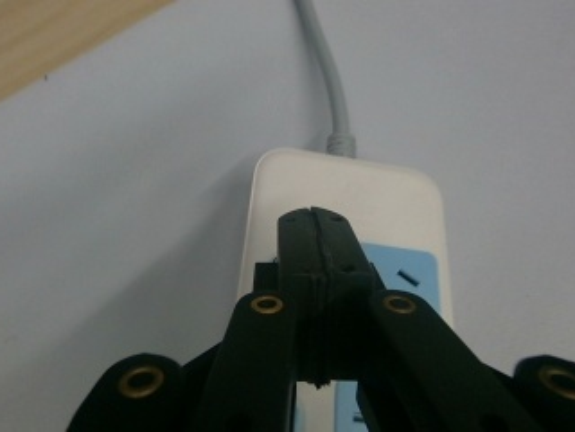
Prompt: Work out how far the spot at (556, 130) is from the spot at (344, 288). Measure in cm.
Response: 20 centimeters

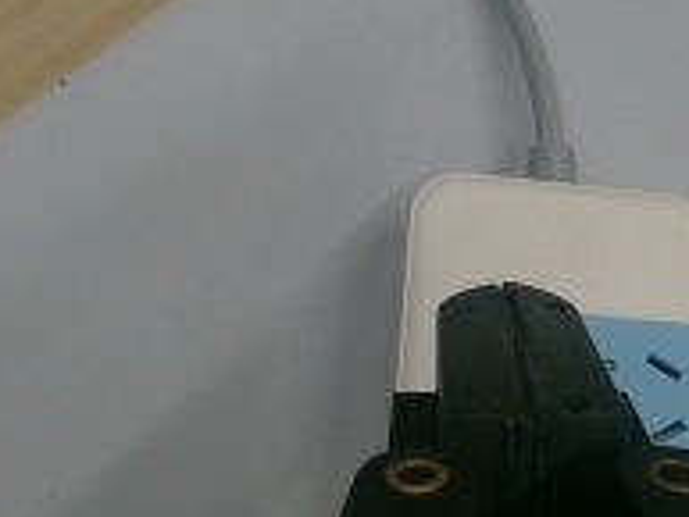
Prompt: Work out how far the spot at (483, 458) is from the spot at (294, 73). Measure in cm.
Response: 16 centimeters

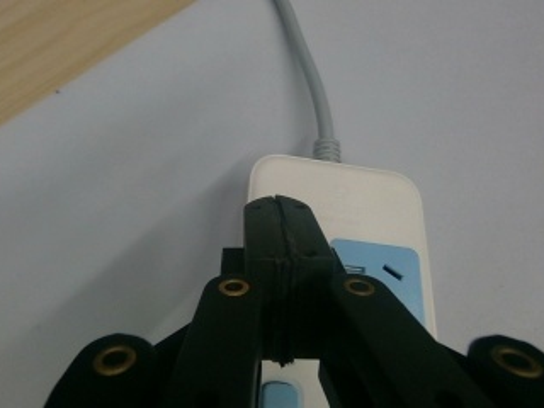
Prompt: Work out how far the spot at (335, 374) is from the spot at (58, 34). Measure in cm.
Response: 23 centimeters

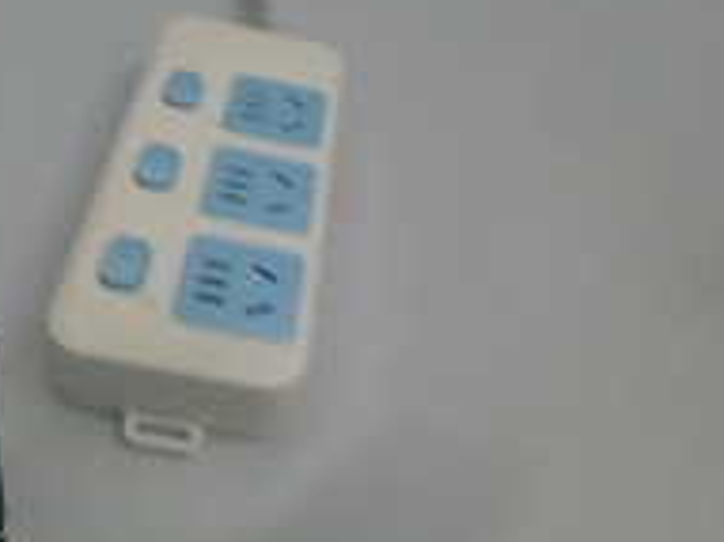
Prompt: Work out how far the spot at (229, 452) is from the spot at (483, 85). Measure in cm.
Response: 23 centimeters

